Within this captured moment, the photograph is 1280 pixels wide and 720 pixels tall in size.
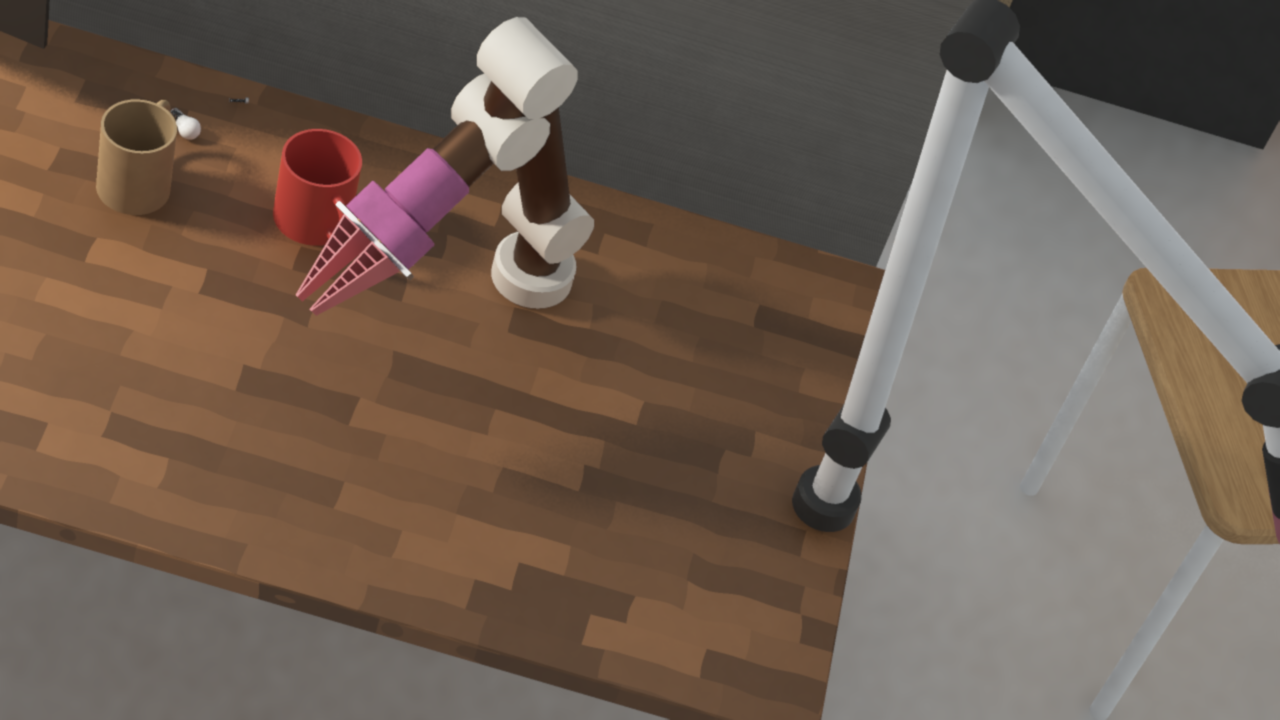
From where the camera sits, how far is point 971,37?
2232mm

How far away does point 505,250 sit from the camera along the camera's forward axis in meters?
2.844

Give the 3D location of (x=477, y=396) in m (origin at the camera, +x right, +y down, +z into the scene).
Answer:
(-0.173, 0.039, 2.749)

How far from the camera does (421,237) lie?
8.420 feet

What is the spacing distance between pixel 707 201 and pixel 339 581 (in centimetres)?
98.3

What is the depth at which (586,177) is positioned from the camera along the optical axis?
3369 mm

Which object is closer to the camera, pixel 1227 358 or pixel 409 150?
pixel 1227 358

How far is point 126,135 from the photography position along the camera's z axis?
281.9cm

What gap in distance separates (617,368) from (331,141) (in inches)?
15.74

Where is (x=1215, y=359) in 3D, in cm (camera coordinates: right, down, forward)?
(74.8, -0.1, 336.0)

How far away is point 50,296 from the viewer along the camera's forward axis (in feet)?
8.898

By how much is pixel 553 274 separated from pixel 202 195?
0.397m

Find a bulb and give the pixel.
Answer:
(186,124)

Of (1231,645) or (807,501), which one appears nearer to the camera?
(807,501)

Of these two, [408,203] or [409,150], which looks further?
[409,150]

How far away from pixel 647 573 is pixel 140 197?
0.689 metres

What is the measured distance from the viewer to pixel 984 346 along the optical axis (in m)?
3.930

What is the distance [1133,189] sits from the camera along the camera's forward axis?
2286mm
